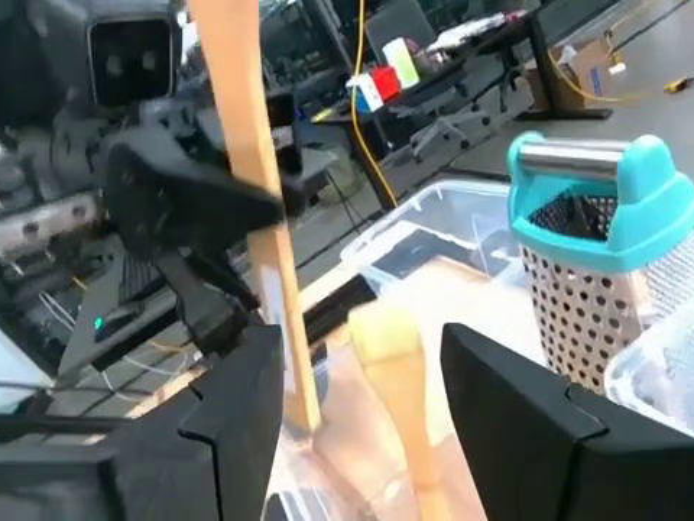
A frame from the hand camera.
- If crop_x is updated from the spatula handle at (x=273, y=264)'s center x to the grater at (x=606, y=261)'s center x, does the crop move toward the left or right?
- right
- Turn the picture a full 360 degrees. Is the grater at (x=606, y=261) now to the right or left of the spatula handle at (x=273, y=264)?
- right
